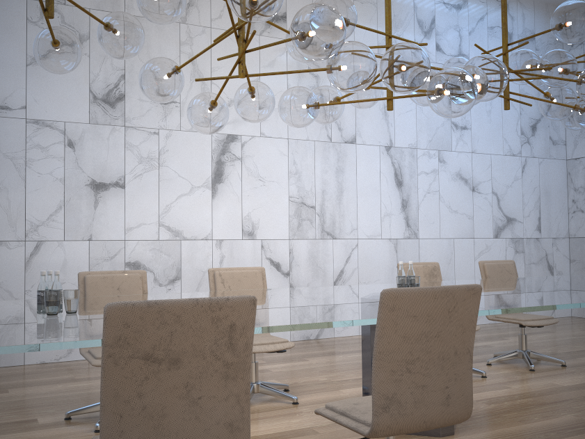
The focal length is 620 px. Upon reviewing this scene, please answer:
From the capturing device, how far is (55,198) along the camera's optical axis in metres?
6.40

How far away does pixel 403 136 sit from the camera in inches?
333

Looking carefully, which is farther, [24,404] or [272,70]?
[272,70]

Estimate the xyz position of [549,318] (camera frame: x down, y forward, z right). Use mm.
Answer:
(945, 5874, 2439)

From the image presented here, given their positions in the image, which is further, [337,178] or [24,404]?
[337,178]

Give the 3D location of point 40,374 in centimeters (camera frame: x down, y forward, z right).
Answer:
(144, 571, -234)

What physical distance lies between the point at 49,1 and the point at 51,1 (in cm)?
1

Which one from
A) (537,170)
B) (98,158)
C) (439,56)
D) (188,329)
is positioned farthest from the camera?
(537,170)

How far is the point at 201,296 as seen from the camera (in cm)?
410

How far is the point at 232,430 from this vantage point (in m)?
2.06

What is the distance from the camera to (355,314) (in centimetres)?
286

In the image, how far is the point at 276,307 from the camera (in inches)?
129

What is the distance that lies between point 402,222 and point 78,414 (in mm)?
5241

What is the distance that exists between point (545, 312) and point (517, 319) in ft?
13.7

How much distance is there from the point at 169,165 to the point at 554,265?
627cm

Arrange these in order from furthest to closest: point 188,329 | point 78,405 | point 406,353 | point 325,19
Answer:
point 78,405
point 325,19
point 406,353
point 188,329

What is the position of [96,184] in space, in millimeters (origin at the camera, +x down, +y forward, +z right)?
(-372, 6594, -2100)

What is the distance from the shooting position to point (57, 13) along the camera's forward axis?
6493mm

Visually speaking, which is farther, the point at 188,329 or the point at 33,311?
the point at 33,311

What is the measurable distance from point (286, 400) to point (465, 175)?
5391mm

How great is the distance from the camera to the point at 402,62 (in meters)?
3.34

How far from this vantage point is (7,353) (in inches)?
80.0

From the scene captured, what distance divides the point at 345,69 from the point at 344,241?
15.7ft
